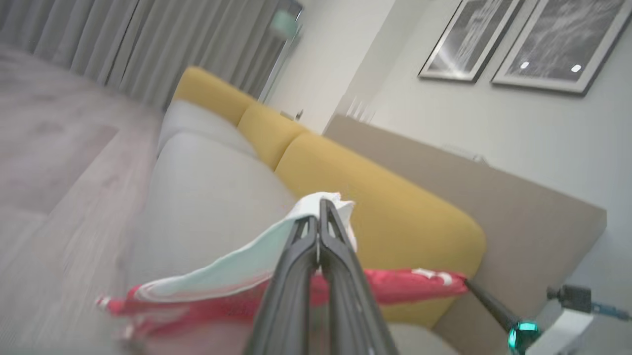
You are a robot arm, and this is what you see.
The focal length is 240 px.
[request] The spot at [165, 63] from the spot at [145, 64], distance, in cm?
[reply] 20.6
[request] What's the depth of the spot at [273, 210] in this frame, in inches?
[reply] 31.0
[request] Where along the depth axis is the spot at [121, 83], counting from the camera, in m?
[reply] 2.574
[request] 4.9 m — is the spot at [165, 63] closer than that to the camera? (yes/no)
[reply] yes
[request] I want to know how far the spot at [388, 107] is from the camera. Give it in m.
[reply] 1.767
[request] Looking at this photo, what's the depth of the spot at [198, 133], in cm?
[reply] 125.9
